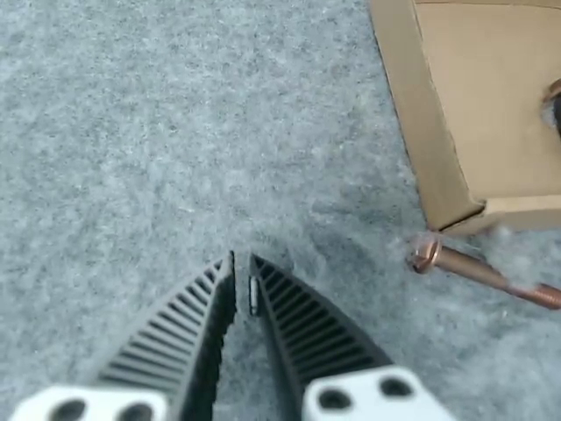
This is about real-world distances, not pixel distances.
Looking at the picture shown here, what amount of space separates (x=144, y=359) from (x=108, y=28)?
0.193m

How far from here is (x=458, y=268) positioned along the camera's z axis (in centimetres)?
16.8

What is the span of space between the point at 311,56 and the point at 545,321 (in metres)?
0.167

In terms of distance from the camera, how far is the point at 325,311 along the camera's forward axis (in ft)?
0.327

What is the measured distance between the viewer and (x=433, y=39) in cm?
22.2

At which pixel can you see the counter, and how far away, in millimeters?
(132, 132), 189 millimeters

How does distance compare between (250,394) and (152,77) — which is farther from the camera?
(152,77)

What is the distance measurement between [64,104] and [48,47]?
1.53 inches

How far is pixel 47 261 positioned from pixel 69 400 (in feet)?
0.363

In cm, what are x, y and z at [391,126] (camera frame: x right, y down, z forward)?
(5.6, -4.3, 19.9)

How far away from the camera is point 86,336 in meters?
0.153

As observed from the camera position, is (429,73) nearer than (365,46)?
Yes

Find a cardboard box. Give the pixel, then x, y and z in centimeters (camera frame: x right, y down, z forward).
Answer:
[420, 105], at (6.4, -4.9, 18.0)

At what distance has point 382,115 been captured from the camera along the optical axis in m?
0.201

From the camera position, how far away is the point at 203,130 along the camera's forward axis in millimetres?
192

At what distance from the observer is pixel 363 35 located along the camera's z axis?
0.221 m

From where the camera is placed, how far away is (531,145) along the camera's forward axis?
7.84 inches

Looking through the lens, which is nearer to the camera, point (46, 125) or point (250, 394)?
point (250, 394)

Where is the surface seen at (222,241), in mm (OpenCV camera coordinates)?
(-25, 13, 170)
